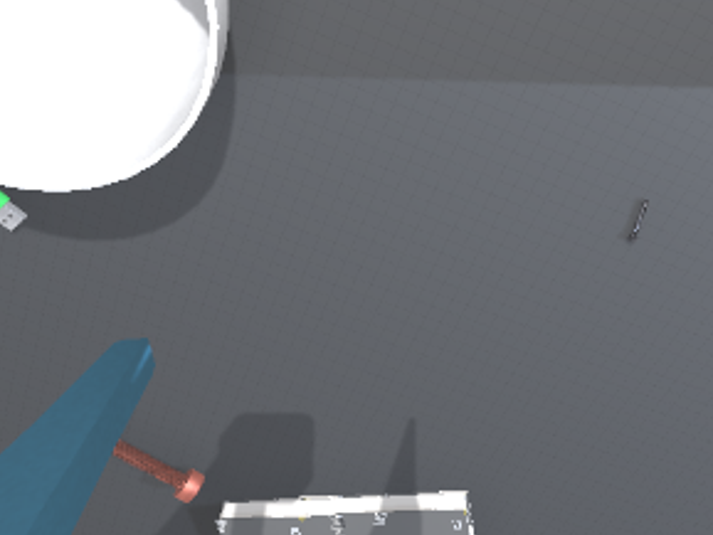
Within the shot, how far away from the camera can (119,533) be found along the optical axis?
0.610 meters

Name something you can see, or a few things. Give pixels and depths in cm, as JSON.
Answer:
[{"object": "bolt", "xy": [161, 469], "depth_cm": 54.1}]

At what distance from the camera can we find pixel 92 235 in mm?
444

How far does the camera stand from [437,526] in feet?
1.736

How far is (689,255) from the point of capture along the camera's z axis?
14.93 inches

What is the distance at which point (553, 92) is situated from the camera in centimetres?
33.7

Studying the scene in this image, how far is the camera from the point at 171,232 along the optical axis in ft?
1.422

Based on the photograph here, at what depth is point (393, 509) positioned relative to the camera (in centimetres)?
53.1
